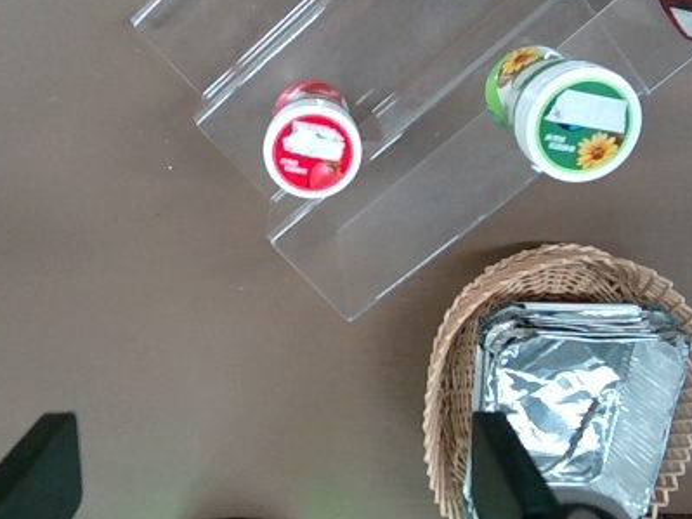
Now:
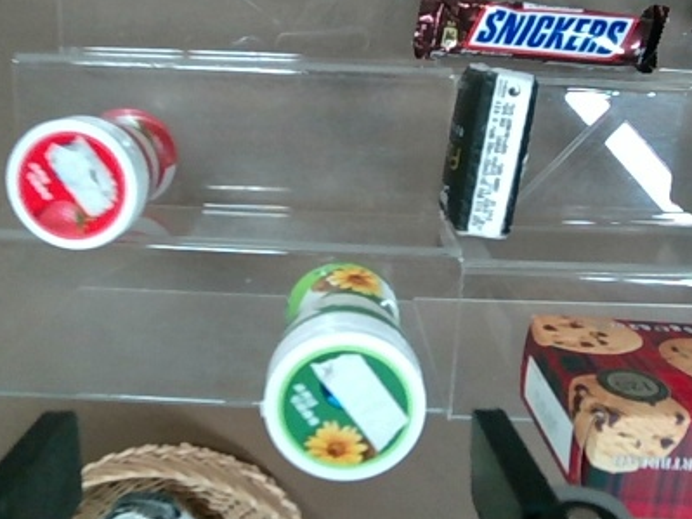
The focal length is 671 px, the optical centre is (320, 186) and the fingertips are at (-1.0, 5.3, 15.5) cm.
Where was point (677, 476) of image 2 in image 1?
out of view
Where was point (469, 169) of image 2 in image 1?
out of view
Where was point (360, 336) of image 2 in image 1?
[557, 80]
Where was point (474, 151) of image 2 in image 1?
out of view
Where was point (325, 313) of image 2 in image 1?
[523, 89]
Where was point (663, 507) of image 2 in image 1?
out of view
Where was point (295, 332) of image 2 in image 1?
[517, 113]
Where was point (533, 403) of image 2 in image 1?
out of view
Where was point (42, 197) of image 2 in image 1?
[302, 174]
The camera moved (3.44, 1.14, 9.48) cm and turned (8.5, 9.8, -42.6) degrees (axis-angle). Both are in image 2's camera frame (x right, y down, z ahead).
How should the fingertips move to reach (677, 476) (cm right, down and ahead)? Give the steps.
Match in image 1: out of view, so can't triangulate
Depth ≈ 22.1 cm
Right of the camera ≈ 11.9 cm
Down from the camera ≈ 9.7 cm
From the fingertips = (right, down, depth) − fingertips = (11.9, 9.7, 22.1) − (-1.0, 5.3, 15.5) = (12.9, 4.4, 6.6) cm
If I closed now, would that point be between the fingertips? no
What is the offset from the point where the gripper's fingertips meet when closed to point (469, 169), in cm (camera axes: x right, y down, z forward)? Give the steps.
Match in image 1: out of view, so can't triangulate
Depth ≈ 30.1 cm
Right of the camera = (x − centre x) × depth ÷ focal length = (469 − 320) × 30.1 ÷ 671 = 6.7 cm
Down from the camera = (y − centre y) × depth ÷ focal length = (169 − 186) × 30.1 ÷ 671 = -0.8 cm
From the fingertips = (right, down, depth) − fingertips = (6.7, -0.8, 30.1) − (-1.0, 5.3, 15.5) = (7.7, -6.1, 14.6) cm
If I closed now, would that point be between the fingertips? no
